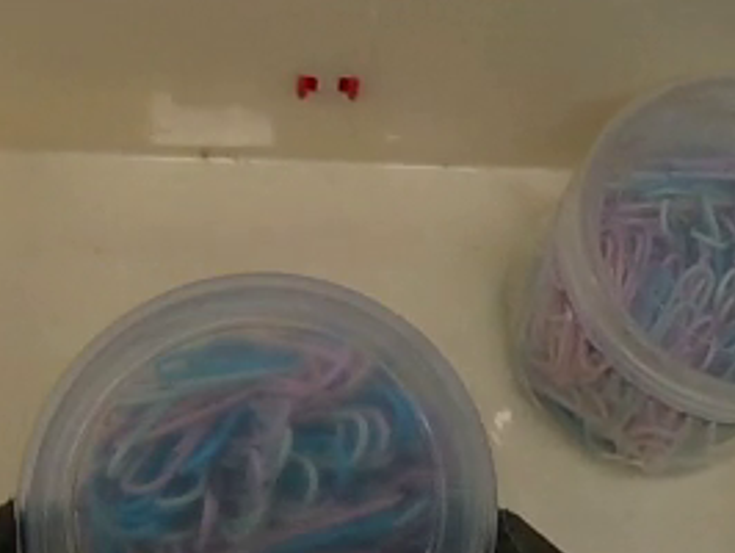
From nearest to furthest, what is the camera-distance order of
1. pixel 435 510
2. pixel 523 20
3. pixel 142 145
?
1. pixel 435 510
2. pixel 523 20
3. pixel 142 145

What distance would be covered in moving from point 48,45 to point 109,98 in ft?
0.068

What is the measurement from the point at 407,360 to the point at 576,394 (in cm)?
7.9

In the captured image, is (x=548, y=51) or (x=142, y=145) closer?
(x=548, y=51)

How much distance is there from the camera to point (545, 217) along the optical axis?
233 mm

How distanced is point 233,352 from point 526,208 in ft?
0.376

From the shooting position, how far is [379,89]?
0.206 m

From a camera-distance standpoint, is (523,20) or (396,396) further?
(523,20)

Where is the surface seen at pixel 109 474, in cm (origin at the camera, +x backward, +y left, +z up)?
(-13.0, 3.2, -2.4)

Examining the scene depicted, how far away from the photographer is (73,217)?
0.749ft

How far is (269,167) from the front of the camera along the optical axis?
0.233 meters

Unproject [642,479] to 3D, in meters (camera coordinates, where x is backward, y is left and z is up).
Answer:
(-0.219, -0.056, -0.041)

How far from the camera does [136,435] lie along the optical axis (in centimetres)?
13.1

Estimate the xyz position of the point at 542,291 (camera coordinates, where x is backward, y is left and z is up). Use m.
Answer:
(-0.203, -0.032, -0.003)

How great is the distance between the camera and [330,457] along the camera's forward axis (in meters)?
0.129

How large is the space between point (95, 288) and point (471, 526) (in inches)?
4.77

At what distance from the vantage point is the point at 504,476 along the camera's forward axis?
8.54 inches

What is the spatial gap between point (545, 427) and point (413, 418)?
0.095 metres

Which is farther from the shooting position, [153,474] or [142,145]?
[142,145]

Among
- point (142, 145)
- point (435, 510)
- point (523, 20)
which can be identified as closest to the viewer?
point (435, 510)

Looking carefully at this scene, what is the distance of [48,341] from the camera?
0.220 m

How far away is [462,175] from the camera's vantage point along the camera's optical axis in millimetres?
235

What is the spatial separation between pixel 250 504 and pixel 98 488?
0.063 ft
